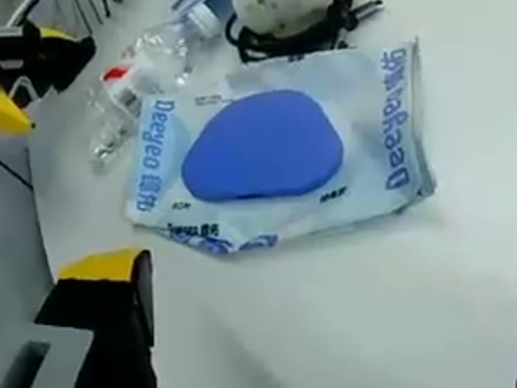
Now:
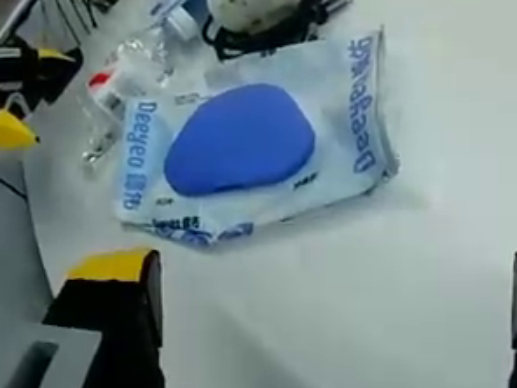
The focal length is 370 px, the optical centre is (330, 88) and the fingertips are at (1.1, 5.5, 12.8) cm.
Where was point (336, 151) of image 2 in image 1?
[367, 165]
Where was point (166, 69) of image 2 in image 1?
[185, 66]
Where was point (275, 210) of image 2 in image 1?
[301, 223]
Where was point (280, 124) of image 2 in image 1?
[307, 134]
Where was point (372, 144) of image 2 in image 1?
[407, 161]
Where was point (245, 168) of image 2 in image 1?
[269, 177]
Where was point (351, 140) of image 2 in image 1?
[384, 156]
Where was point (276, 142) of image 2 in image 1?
[303, 152]
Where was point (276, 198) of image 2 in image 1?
[302, 210]
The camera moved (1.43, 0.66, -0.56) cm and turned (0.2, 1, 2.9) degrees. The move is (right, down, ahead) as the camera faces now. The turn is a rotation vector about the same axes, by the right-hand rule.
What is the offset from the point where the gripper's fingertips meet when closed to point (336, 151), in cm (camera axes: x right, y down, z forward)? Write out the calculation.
Match in image 1: (367, 165)
Lens distortion: small
Corrected for the turn = (367, 165) rotated by (-0.2, -1, -2.9) degrees = (364, 164)
Parallax in x = 364 - 336 = 28 px
Pixels from centre = 364 - 330 = 34 px
Depth = (focal length · move right - pixels from centre · move ahead) / parallax = (370 · 1.43 - 34 · (-0.56)) / 28 = (529.1 - (-19.04)) / 28 = 548.14 / 28 = 19.6 cm
Right of the camera = (x - centre x) · depth / focal length = (336 - 330) · 19.6 / 370 = 0.3 cm
Down from the camera = (y - centre y) · depth / focal length = (151 - 88) · 19.6 / 370 = 3.3 cm
Offset = (right, down, depth) - fingertips = (0.3, 3.3, 19.6) - (1.1, 5.5, 12.8) = (-0.8, -2.2, 6.8) cm
Between the fingers? no
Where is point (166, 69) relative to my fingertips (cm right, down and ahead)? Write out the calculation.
Match in image 1: (185, 66)
Lens distortion: too large to triangulate
Depth by eye ≈ 31.7 cm
Right of the camera ≈ -15.1 cm
Down from the camera ≈ -1.8 cm
Offset = (right, down, depth) - fingertips = (-15.1, -1.8, 31.7) - (1.1, 5.5, 12.8) = (-16.2, -7.3, 18.9) cm
Between the fingers? no
